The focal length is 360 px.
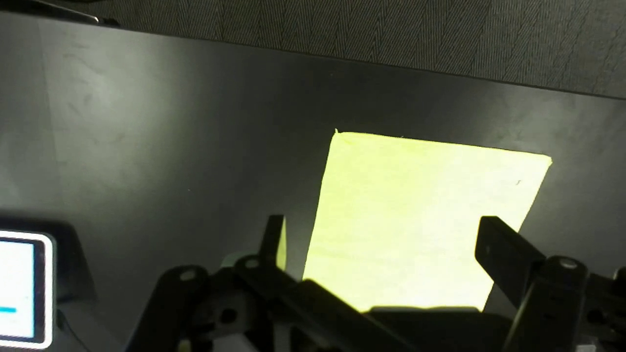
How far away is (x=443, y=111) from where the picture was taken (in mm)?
497

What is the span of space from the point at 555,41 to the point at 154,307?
1.47 metres

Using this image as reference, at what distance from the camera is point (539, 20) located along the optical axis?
1173 millimetres

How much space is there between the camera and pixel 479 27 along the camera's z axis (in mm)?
1186

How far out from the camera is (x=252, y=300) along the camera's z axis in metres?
0.11

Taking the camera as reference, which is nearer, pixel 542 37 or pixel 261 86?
pixel 261 86

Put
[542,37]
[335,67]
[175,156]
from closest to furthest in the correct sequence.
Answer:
[335,67] < [175,156] < [542,37]

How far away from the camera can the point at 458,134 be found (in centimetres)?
50.8

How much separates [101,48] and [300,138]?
0.30 meters

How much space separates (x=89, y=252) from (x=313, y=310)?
0.66m

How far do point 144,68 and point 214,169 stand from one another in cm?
16.9

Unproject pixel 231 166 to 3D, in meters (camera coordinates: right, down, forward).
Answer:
(-0.127, -0.017, 0.544)

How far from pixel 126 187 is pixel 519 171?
0.60m

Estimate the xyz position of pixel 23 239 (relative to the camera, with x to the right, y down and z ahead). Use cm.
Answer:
(-46.2, 9.7, 56.9)

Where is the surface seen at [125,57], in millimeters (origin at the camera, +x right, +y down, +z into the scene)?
(-260, -165, 494)

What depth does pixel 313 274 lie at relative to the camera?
1.985 feet

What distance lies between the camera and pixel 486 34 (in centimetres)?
119.4

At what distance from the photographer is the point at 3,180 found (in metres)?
0.57

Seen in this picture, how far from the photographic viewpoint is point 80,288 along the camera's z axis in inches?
25.37

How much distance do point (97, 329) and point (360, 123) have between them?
24.51 inches

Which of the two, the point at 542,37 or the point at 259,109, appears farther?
the point at 542,37

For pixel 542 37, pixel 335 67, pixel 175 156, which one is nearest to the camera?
pixel 335 67

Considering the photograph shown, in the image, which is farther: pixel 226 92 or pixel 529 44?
pixel 529 44
